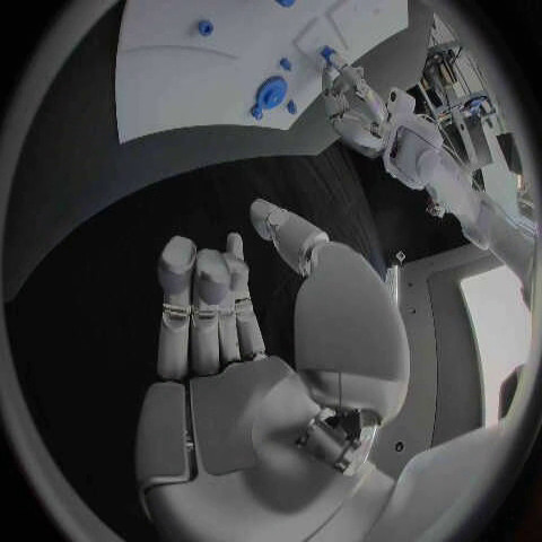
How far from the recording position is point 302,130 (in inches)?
15.41

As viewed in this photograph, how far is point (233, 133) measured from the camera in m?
0.259

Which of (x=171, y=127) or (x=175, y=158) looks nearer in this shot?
(x=171, y=127)

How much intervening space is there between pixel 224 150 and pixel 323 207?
116.2 cm

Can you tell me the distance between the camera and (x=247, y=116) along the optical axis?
23.2 centimetres

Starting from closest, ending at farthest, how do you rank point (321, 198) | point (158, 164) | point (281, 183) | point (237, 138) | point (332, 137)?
point (158, 164) → point (237, 138) → point (332, 137) → point (281, 183) → point (321, 198)

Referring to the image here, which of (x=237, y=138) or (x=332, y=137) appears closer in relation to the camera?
(x=237, y=138)

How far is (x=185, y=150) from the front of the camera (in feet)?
0.727

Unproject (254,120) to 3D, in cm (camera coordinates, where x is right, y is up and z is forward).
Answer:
(-2.4, 24.2, 25.1)

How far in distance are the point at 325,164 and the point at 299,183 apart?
640 mm

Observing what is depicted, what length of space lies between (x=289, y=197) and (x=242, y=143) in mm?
721

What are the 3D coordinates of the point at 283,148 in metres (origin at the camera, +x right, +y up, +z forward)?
(0.059, 0.329, 0.453)

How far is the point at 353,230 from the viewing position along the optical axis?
172.2 cm

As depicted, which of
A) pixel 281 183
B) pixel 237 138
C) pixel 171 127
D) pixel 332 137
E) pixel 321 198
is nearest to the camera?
pixel 171 127

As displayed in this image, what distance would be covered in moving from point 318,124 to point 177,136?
0.439m

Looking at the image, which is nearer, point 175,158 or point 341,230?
point 175,158

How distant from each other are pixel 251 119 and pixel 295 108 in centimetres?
9.5

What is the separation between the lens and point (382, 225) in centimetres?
269.4

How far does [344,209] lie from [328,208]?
18.29 inches

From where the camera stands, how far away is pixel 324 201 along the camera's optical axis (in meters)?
1.289

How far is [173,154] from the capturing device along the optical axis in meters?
0.207

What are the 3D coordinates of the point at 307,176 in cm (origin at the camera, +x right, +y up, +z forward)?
(34.3, 62.1, 115.2)

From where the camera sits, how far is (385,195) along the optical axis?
2.473 m
